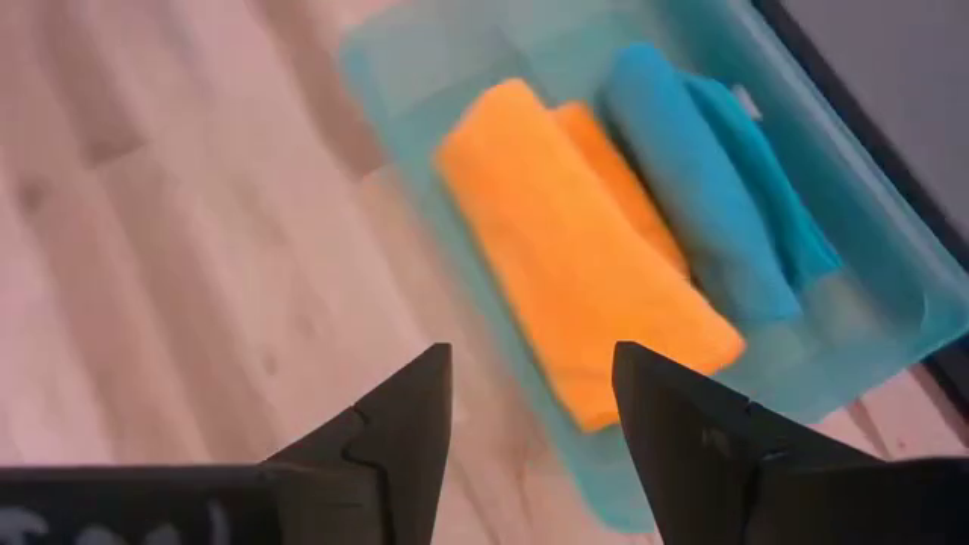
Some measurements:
How far left or right of the fingertips is the smaller rolled teal-blue microfibre towel at (712, 173)? Reply in plain English. That's 10.3 centimeters right.
how far is the smaller rolled teal-blue microfibre towel at (712, 173) in front of gripper along the direction its pointing
Reply in plain English. 15.2 centimeters.
Which way, up or down in its own camera frame, should the end effector shift to point directly at the smaller rolled teal-blue microfibre towel at (712, 173)? Reply in plain English. Up, in the camera frame.
